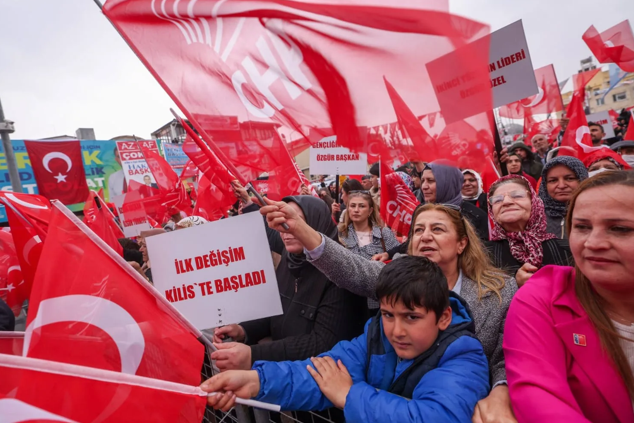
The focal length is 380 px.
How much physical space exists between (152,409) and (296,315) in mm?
1130

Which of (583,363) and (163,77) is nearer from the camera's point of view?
(583,363)

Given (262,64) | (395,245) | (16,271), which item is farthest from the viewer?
(16,271)

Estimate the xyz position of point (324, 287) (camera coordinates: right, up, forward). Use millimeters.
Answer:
(41, -445, 2206)

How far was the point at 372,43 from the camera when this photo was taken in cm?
257

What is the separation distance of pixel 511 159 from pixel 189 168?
647cm

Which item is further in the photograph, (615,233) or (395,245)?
(395,245)

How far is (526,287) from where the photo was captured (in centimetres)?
147

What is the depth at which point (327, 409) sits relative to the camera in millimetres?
2139

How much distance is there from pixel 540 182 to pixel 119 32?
3.66m

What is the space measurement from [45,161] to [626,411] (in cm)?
1108

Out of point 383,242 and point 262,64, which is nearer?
point 262,64

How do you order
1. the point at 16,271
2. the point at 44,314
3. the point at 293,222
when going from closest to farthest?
the point at 44,314 → the point at 293,222 → the point at 16,271

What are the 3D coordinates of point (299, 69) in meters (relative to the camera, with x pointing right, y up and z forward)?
(-0.12, 0.98, 2.57)

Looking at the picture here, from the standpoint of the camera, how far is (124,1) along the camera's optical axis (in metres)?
2.20

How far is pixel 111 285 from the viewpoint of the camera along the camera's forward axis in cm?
140

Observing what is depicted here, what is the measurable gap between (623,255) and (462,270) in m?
1.04

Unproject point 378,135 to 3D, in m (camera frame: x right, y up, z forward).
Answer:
(0.51, 0.62, 3.06)

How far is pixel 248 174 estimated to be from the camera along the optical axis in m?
2.80

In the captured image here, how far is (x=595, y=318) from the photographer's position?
127 centimetres

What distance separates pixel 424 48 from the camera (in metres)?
2.58

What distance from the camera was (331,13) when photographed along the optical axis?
96.4 inches

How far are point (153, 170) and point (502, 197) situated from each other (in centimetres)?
649
